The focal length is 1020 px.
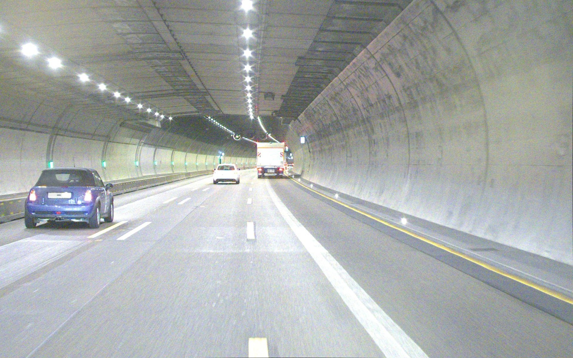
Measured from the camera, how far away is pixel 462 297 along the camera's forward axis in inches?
454

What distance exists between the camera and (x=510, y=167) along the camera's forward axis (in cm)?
1917

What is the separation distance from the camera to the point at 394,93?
32.3 metres

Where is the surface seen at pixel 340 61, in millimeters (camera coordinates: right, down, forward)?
(1964, -3971, 35990)

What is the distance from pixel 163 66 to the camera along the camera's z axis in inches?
1589

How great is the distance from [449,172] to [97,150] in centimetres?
4727

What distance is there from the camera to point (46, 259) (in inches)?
619

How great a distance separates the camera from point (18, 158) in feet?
155

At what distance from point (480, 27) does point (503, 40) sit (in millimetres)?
1047

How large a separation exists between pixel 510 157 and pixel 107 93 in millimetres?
34970

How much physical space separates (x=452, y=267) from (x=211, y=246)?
5139mm

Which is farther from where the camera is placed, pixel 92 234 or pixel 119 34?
pixel 119 34

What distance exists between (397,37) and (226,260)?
12.2 m

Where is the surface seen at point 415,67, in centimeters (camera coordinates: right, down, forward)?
(343, -280, 2685)

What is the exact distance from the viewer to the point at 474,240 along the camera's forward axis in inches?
747

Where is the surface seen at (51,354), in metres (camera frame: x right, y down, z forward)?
(-1.83, 1.40, 8.04)

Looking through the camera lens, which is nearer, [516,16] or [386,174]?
[516,16]

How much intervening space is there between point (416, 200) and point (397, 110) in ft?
16.0

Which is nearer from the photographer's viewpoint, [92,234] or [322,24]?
[92,234]

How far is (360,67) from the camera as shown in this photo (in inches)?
1399

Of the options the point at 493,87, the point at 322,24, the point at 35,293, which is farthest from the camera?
the point at 322,24

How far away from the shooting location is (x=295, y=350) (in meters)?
8.20

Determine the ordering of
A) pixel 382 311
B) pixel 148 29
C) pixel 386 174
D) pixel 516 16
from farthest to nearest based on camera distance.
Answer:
pixel 386 174, pixel 148 29, pixel 516 16, pixel 382 311
